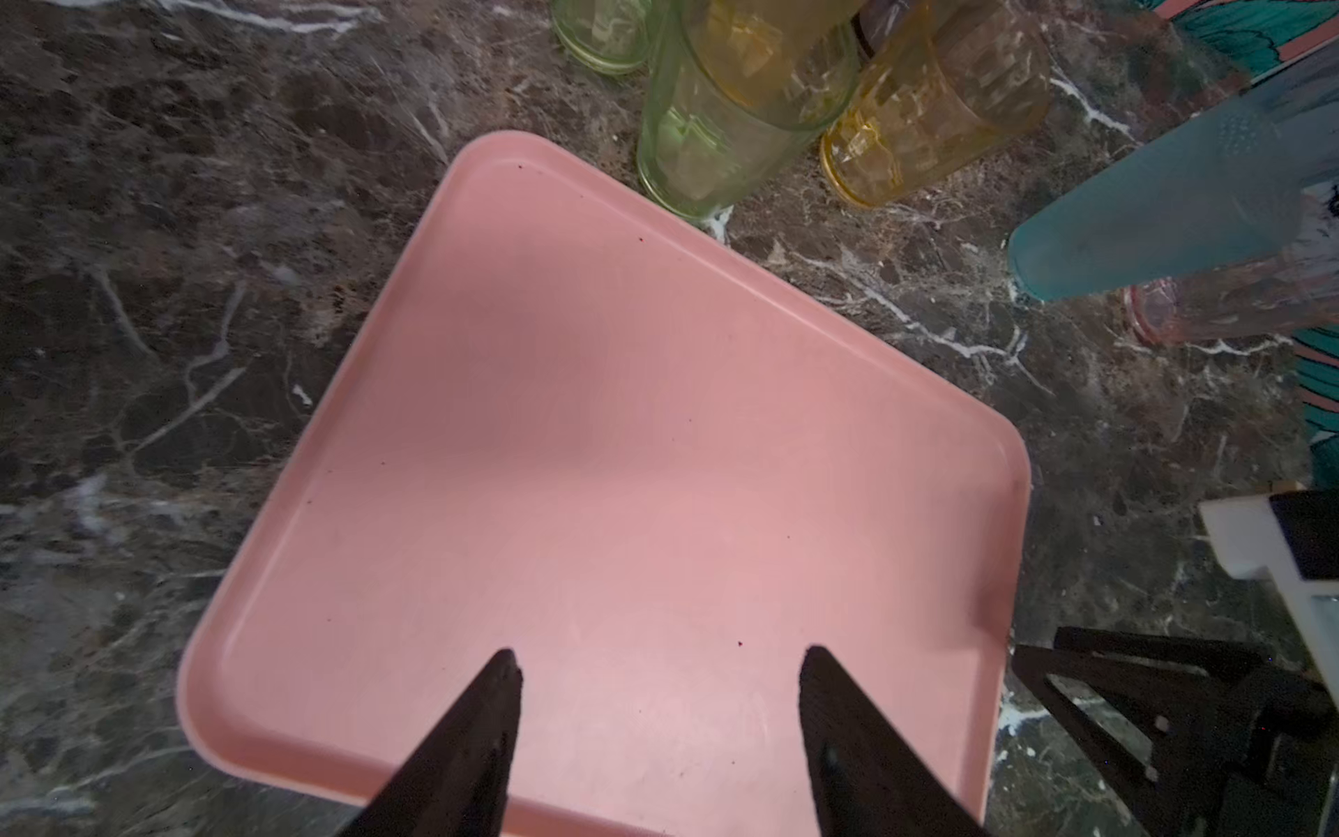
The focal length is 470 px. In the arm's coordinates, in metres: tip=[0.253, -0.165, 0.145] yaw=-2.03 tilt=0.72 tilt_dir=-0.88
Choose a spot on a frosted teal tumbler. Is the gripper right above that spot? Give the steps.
Frosted teal tumbler: at (1197, 204)
Going straight down, the gripper lands at: (554, 574)
Gap right in the picture: about 0.318 m
Gap up in the picture: about 0.174 m
Picture right, in the arm's axes = (cos(yaw), sin(yaw)) = (cos(-2.03), sin(-2.03)) = (-0.443, -0.896)
Picture up, in the arm's axes = (-sin(yaw), cos(yaw)) = (0.896, -0.443)
Move = gap right * picture right + gap up * picture up = 0.318 * (-0.443, -0.896) + 0.174 * (0.896, -0.443) = (0.015, -0.362) m
New position = tip + move = (0.253, -0.165) + (0.015, -0.362) = (0.268, -0.527) m
Distance to move = sqrt(0.015^2 + (-0.362)^2) = 0.362 m
Lined up (within 0.02 m)? 0.362 >= 0.02, so no
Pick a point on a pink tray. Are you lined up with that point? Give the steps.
Pink tray: at (621, 469)
Going straight down, the gripper lands at: (554, 574)
Gap right in the picture: about 0.031 m
Gap up in the picture: about 0.045 m
Picture right, in the arm's axes = (cos(yaw), sin(yaw)) = (cos(-2.03), sin(-2.03)) = (-0.443, -0.896)
Picture up, in the arm's axes = (-sin(yaw), cos(yaw)) = (0.896, -0.443)
Move = gap right * picture right + gap up * picture up = 0.031 * (-0.443, -0.896) + 0.045 * (0.896, -0.443) = (0.027, -0.048) m
New position = tip + move = (0.253, -0.165) + (0.027, -0.048) = (0.280, -0.213) m
Distance to move = sqrt(0.027^2 + (-0.048)^2) = 0.055 m
Lined up (within 0.02 m)? 0.055 >= 0.02, so no
